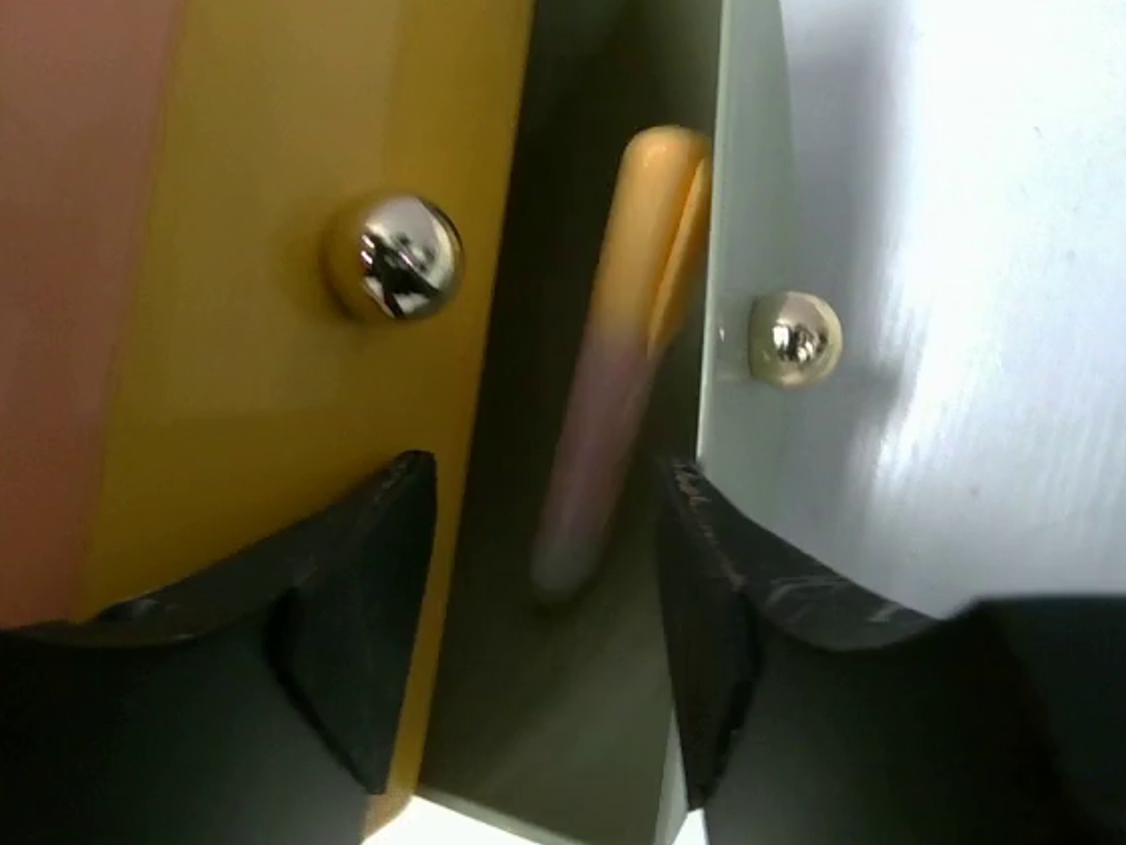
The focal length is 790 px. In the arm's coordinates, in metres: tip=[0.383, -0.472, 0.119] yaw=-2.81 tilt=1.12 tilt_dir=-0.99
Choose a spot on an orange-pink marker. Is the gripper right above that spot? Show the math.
Orange-pink marker: pixel (624, 355)
Where the gripper would land: (560, 475)
Offset right in the image ≈ 0.014 m
Offset up in the image ≈ 0.023 m
Image right, in the arm's axes = (cos(yaw), sin(yaw)) = (cos(-2.81), sin(-2.81)) = (-0.946, -0.326)
Image up, in the arm's axes = (-sin(yaw), cos(yaw)) = (0.326, -0.946)
Move = offset right * image right + offset up * image up = 0.014 * (-0.946, -0.326) + 0.023 * (0.326, -0.946) = (-0.006, -0.026) m
Goal = tip + move = (0.383, -0.472) + (-0.006, -0.026) = (0.377, -0.498) m
Length of the move = sqrt((-0.006)^2 + (-0.026)^2) = 0.027 m
Lined up (within 0.02 m)? 0.027 >= 0.02, so no
